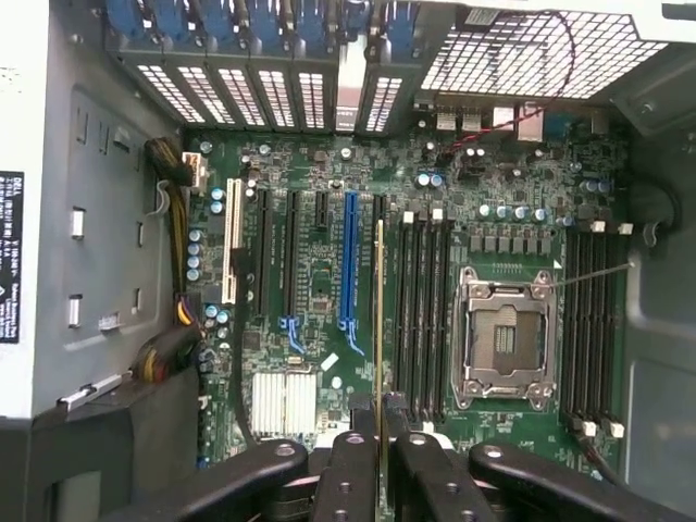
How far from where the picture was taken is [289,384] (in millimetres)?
301

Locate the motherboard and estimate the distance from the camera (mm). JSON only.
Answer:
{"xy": [317, 283], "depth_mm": 309}

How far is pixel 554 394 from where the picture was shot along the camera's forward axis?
0.31 meters

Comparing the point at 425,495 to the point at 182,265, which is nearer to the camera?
the point at 425,495

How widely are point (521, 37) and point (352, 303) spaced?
18.7 centimetres

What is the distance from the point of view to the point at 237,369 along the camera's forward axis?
29.9 cm

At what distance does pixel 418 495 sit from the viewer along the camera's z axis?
88mm

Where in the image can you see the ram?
(377, 315)

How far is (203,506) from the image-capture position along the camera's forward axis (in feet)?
0.27

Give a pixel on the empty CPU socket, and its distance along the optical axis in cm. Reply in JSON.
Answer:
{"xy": [506, 338], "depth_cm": 31.1}

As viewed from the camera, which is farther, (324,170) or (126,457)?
(324,170)

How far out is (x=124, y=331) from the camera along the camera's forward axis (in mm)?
233

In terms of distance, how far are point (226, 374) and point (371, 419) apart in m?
0.20

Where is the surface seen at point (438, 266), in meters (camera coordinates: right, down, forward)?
(0.066, 0.001, 0.310)

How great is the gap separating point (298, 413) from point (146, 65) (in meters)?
0.23

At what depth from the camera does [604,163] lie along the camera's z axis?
318 mm

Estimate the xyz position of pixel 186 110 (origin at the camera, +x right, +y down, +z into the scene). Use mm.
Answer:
(-103, -100, 272)

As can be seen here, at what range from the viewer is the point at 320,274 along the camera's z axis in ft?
1.01

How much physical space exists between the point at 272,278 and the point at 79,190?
0.470 feet

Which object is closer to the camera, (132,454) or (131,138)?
(132,454)
